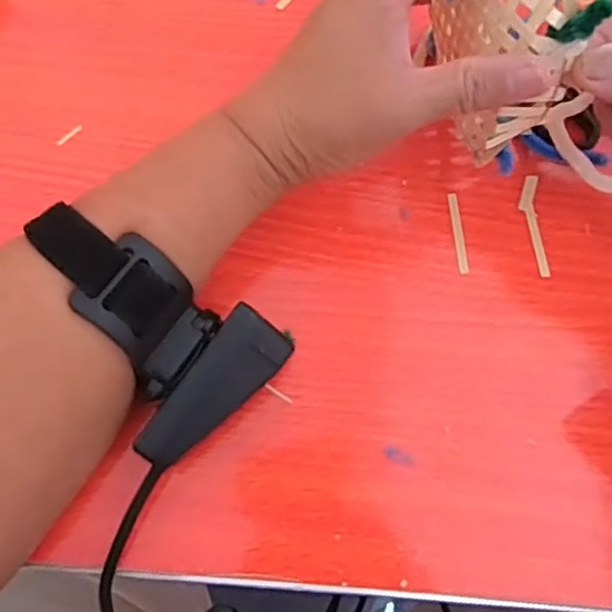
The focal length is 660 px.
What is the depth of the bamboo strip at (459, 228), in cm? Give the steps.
Endpoints: (451, 193), (464, 275)
True size ≈ 4.0 cm
Size in the image = sqrt((464 - 451)^2 + (275 - 193)^2) = 83 px
Distance from the camera = focal length * true size / size in the image = 660 * 4.0 / 83 = 31.8 cm
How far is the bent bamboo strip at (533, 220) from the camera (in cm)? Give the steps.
Endpoints: (527, 175), (541, 278)
True size ≈ 5.1 cm
Size in the image = sqrt((541 - 527)^2 + (278 - 175)^2) = 104 px
Distance from the camera = focal length * true size / size in the image = 660 * 5.1 / 104 = 32.4 cm
